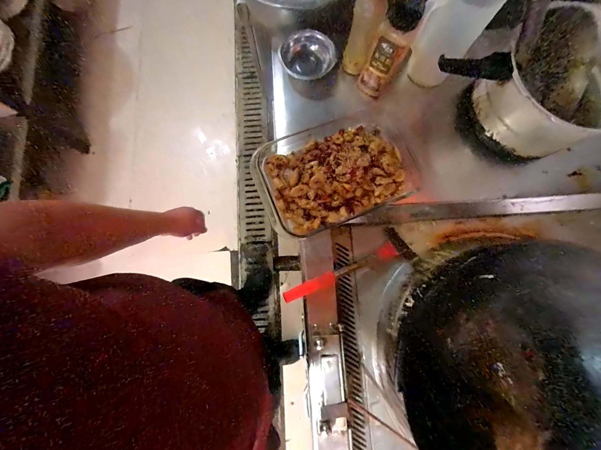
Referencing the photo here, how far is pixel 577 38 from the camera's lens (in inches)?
22.14

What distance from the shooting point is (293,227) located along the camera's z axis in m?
0.639

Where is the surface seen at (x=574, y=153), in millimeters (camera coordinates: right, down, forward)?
(656, -174, 652)

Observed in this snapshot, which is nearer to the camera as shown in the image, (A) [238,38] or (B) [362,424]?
(B) [362,424]

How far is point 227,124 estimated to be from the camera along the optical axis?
1847mm

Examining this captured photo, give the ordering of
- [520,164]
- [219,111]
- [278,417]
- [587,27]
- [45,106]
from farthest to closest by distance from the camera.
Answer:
1. [219,111]
2. [278,417]
3. [45,106]
4. [520,164]
5. [587,27]

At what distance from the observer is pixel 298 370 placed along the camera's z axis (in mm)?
1291

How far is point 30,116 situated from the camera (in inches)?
37.46

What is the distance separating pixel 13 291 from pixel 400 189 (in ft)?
2.883

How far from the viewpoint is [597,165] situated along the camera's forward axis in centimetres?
64.2

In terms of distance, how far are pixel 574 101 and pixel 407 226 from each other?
1.569 ft

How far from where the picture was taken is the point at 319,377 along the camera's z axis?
0.574 meters

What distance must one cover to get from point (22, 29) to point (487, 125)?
1300 mm

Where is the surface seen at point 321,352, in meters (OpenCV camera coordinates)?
(0.044, 0.270, 0.584)

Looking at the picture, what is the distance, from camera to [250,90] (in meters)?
1.462

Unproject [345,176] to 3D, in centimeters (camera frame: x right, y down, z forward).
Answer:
(10.1, -11.1, 61.0)

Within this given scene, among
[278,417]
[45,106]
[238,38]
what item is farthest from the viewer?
[238,38]

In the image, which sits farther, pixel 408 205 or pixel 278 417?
pixel 278 417

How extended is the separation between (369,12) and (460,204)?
482mm

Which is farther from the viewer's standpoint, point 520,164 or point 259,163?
point 520,164

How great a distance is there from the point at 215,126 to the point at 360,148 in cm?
148.1

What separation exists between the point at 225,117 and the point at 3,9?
1152 millimetres

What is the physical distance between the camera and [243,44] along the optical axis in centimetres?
140.1
